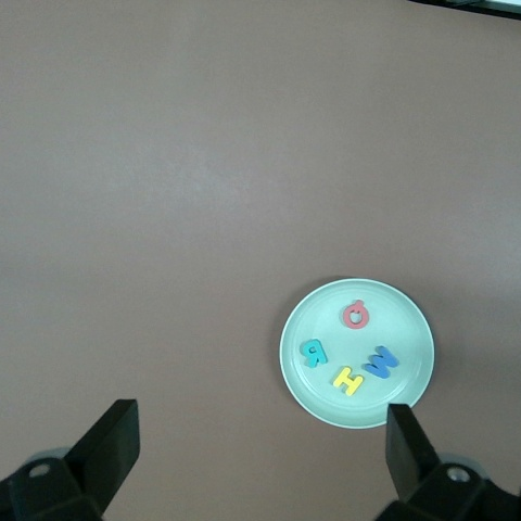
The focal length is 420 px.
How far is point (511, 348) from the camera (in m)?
0.558
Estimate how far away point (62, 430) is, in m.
0.607
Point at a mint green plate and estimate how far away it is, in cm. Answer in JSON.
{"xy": [396, 326], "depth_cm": 55.7}
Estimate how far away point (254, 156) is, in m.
0.559
